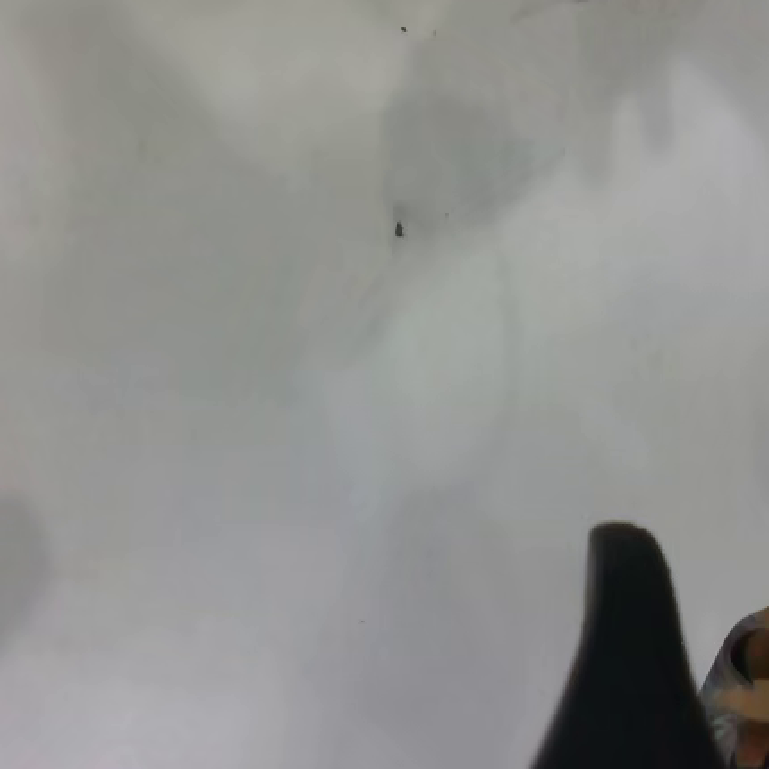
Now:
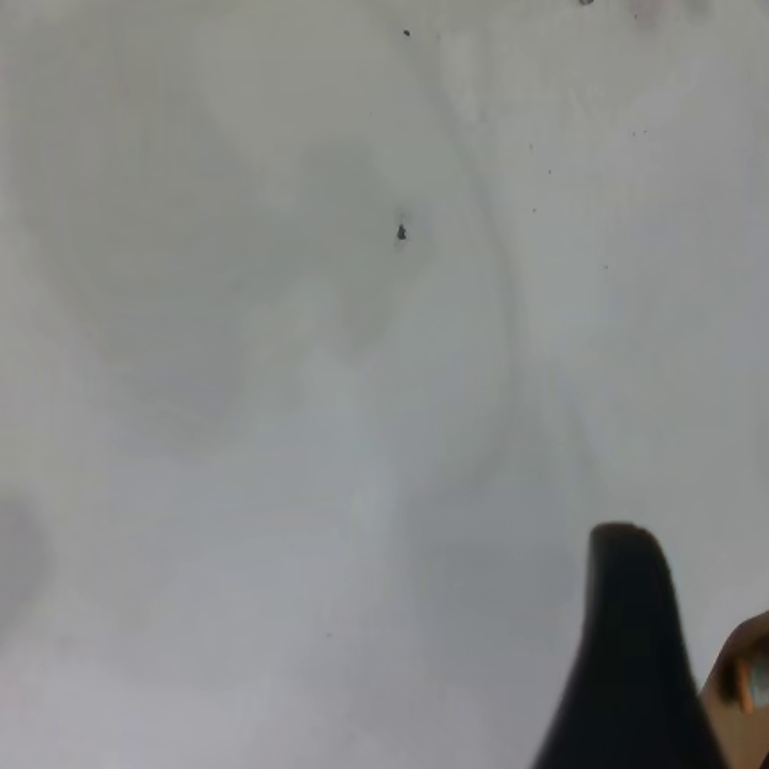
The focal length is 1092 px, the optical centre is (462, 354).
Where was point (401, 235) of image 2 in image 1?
[399, 232]
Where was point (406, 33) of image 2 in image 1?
[404, 29]
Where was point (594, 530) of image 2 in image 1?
[593, 529]
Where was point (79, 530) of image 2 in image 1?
[76, 535]
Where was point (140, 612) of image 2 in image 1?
[137, 618]
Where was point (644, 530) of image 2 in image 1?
[644, 530]
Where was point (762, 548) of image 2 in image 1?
[760, 546]
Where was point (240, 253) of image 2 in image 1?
[237, 253]
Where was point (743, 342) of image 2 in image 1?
[740, 340]
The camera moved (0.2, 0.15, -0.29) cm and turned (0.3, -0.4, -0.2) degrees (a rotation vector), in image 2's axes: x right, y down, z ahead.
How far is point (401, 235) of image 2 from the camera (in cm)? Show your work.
In image 1: (399, 232)
Lens distortion: small
Without the rotation = (399, 232) rotated by (-0.3, 0.4, 0.2) degrees = (407, 238)
Shift in x = 407 - 401 = 6 px, too small to triangulate
Estimated depth: about 33.8 cm
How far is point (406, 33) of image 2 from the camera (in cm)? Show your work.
In image 1: (404, 29)
Lens distortion: small
Without the rotation = (404, 29) rotated by (-0.3, 0.4, 0.2) degrees = (413, 35)
Shift in x = 413 - 406 = 7 px, too small to triangulate
Estimated depth: about 34.7 cm
